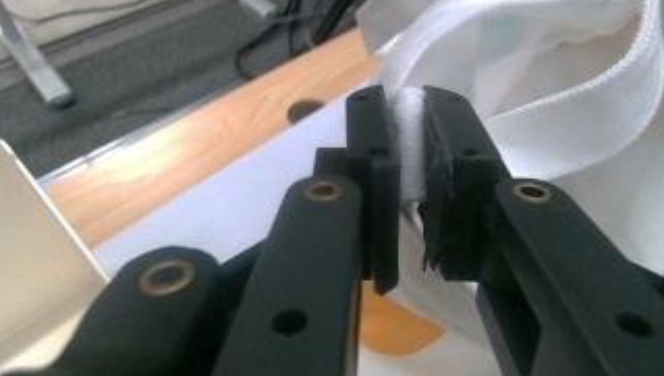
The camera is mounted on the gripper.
Operator: Give me the range from the camera to point (164, 36). Answer in cm.
Robot: 161.7
Operator: Give me the depth of point (382, 146). Answer in cm.
Robot: 9.1
Operator: distance camera point (229, 9)
Answer in cm.
Robot: 175.4
Operator: What's the camera depth reading for point (208, 327) (cm)?
Robot: 6.5
Operator: the depth at point (32, 318) (cm)?
Robot: 32.8
